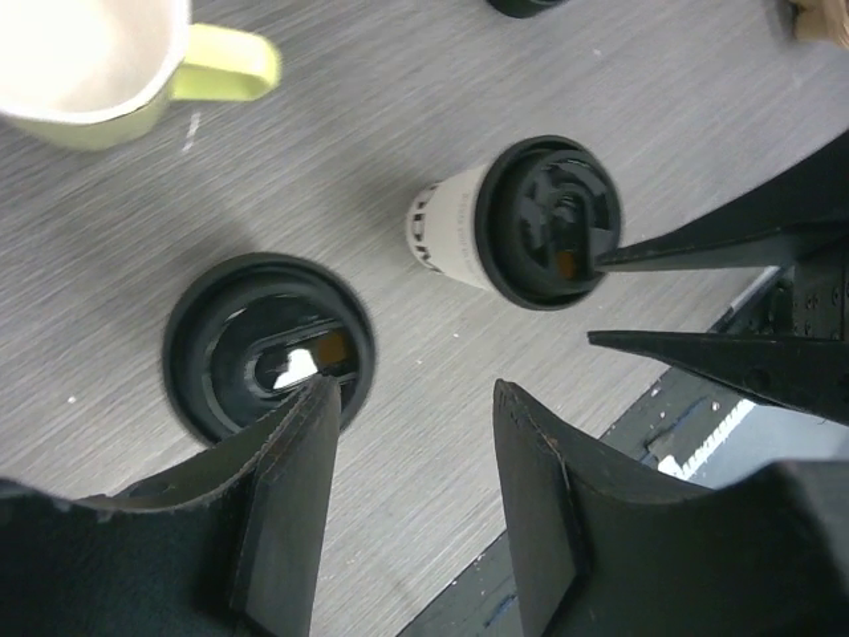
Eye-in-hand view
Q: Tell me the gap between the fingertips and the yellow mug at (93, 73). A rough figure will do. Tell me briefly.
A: Estimated at 24 cm.
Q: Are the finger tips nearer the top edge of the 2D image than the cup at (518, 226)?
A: No.
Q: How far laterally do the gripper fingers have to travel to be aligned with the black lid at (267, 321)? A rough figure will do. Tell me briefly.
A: Close to 6 cm left.
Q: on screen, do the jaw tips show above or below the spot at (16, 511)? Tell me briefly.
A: In the image, the jaw tips are above the spot at (16, 511).
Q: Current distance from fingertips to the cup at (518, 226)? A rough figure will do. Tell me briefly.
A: Approximately 12 cm.
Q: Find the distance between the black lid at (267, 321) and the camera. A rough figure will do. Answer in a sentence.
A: The black lid at (267, 321) sits about 20 cm away.
